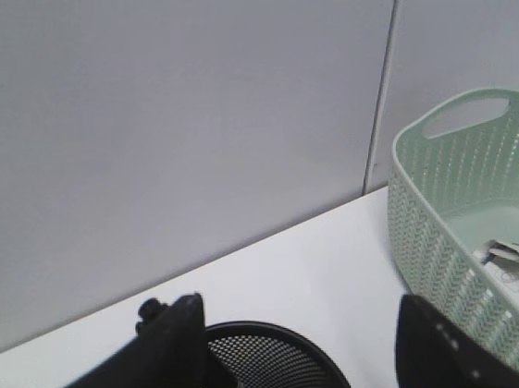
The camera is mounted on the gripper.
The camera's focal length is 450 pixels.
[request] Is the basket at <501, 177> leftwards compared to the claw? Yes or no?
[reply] No
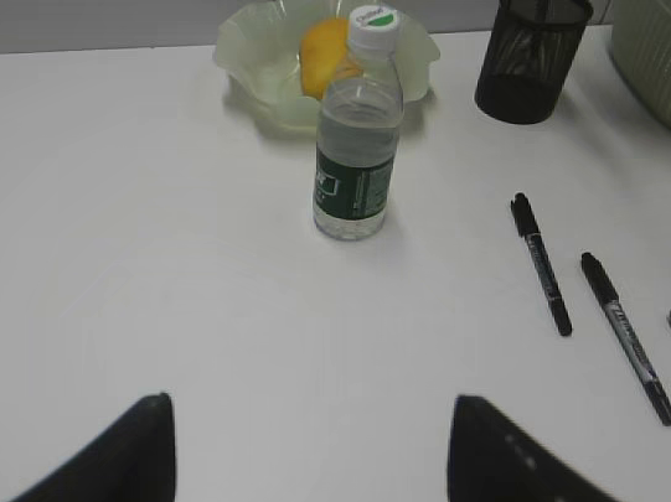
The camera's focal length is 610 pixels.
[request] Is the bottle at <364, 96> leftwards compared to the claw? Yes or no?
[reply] No
